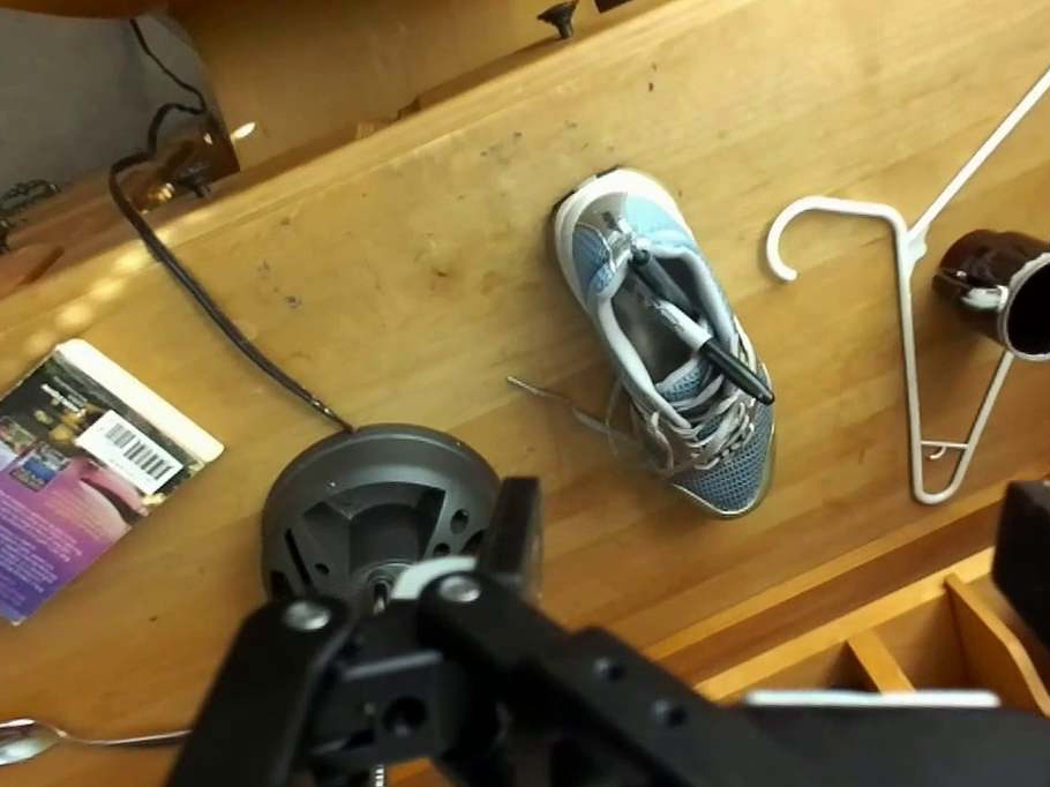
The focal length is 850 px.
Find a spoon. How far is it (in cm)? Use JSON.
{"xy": [7, 742], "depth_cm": 60.8}
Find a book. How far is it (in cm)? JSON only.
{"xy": [79, 451], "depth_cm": 50.4}
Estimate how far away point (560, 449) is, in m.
0.619
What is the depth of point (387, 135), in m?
0.496
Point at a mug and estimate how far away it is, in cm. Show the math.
Pixel: (1022, 286)
Edge pixels: (993, 338), (1041, 241)
Size in pixels = √((1041 - 993)² + (338 - 241)²) = 108 px
Actual size ≈ 7.1 cm
Distance from the camera = focal length × actual size / size in pixels = 850 × 7.1 / 108 = 55.9 cm
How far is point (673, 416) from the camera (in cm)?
49.7
